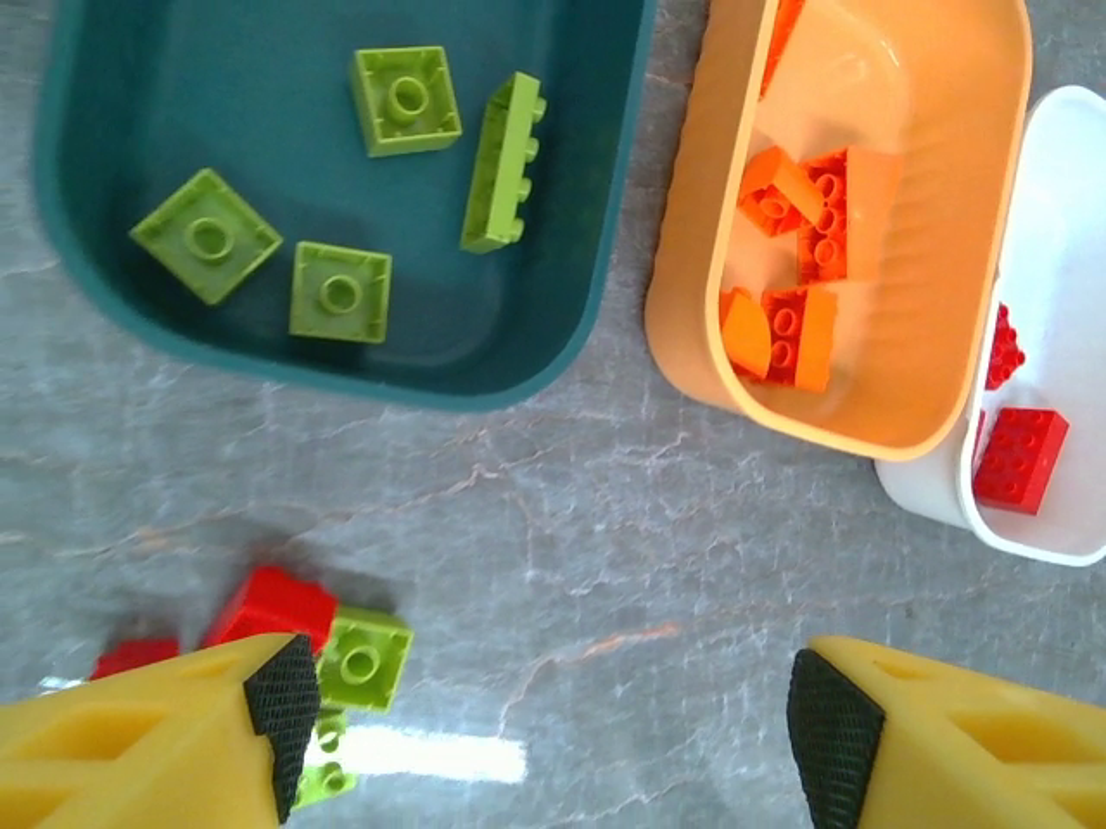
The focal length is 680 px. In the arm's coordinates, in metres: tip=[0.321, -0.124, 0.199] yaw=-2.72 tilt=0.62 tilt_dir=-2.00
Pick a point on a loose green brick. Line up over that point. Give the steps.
Loose green brick: pixel (367, 658)
Where the gripper would land: (326, 483)
Gap right in the picture ~ 0.009 m
Gap up in the picture ~ -0.065 m
Picture right, in the arm's axes = (cos(yaw), sin(yaw)) = (cos(-2.72), sin(-2.72)) = (-0.912, -0.409)
Picture up, in the arm's axes = (-sin(yaw), cos(yaw)) = (0.409, -0.912)
Move = gap right * picture right + gap up * picture up = 0.009 * (-0.912, -0.409) + (-0.065) * (0.409, -0.912) = (-0.035, 0.056) m
New position = tip + move = (0.321, -0.124) + (-0.035, 0.056) = (0.286, -0.068) m
Length of the move = sqrt((-0.035)**2 + 0.056**2) = 0.066 m
Lined up before moving (within 0.02 m)? 0.066 >= 0.02, so no
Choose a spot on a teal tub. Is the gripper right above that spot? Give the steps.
Teal tub: pixel (173, 87)
Where the gripper would land: (326, 483)
Gap right in the picture ~ -0.047 m
Gap up in the picture ~ 0.140 m
Picture right, in the arm's axes = (cos(yaw), sin(yaw)) = (cos(-2.72), sin(-2.72)) = (-0.912, -0.409)
Picture up, in the arm's axes = (-sin(yaw), cos(yaw)) = (0.409, -0.912)
Move = gap right * picture right + gap up * picture up = -0.047 * (-0.912, -0.409) + 0.140 * (0.409, -0.912) = (0.100, -0.108) m
New position = tip + move = (0.321, -0.124) + (0.100, -0.108) = (0.421, -0.232) m
Length of the move = sqrt(0.100**2 + (-0.108)**2) = 0.147 m
Lined up (within 0.02 m)? 0.147 >= 0.02, so no
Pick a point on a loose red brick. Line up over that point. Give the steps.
Loose red brick: pixel (273, 608)
Where the gripper would land: (326, 483)
Gap right in the picture ~ -0.023 m
Gap up in the picture ~ -0.037 m
Picture right, in the arm's axes = (cos(yaw), sin(yaw)) = (cos(-2.72), sin(-2.72)) = (-0.912, -0.409)
Picture up, in the arm's axes = (-sin(yaw), cos(yaw)) = (0.409, -0.912)
Move = gap right * picture right + gap up * picture up = -0.023 * (-0.912, -0.409) + (-0.037) * (0.409, -0.912) = (0.006, 0.043) m
New position = tip + move = (0.321, -0.124) + (0.006, 0.043) = (0.327, -0.081) m
Length of the move = sqrt(0.006**2 + 0.043**2) = 0.043 m
Lined up before moving (within 0.02 m)? 0.043 >= 0.02, so no
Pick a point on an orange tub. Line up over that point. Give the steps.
Orange tub: pixel (934, 259)
Where the gripper would land: (326, 483)
Gap right in the picture ~ 0.295 m
Gap up in the picture ~ 0.097 m
Picture right, in the arm's axes = (cos(yaw), sin(yaw)) = (cos(-2.72), sin(-2.72)) = (-0.912, -0.409)
Picture up, in the arm's axes = (-sin(yaw), cos(yaw)) = (0.409, -0.912)
Move = gap right * picture right + gap up * picture up = 0.295 * (-0.912, -0.409) + 0.097 * (0.409, -0.912) = (-0.229, -0.209) m
New position = tip + move = (0.321, -0.124) + (-0.229, -0.209) = (0.092, -0.333) m
Length of the move = sqrt((-0.229)**2 + (-0.209)**2) = 0.310 m
Lined up before moving (within 0.02 m)? 0.310 >= 0.02, so no
